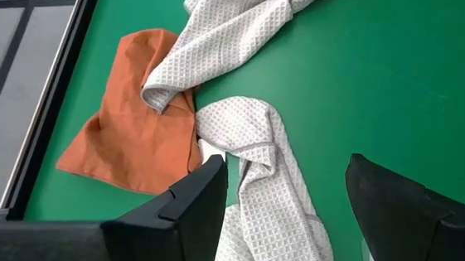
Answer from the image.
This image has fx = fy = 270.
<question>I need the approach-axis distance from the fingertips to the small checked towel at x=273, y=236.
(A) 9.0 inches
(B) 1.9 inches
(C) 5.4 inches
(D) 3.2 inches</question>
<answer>(C) 5.4 inches</answer>
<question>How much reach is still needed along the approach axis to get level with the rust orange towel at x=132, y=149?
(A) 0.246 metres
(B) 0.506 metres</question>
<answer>(A) 0.246 metres</answer>
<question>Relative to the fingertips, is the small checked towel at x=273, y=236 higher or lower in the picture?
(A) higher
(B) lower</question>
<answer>(B) lower</answer>
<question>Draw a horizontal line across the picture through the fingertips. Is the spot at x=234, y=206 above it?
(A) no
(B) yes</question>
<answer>(A) no</answer>
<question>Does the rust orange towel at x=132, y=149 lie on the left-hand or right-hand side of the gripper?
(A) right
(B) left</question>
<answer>(B) left</answer>
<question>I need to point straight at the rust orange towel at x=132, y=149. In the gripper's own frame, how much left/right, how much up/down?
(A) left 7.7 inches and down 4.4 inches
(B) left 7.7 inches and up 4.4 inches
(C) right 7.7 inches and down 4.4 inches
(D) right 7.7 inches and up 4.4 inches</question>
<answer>(A) left 7.7 inches and down 4.4 inches</answer>
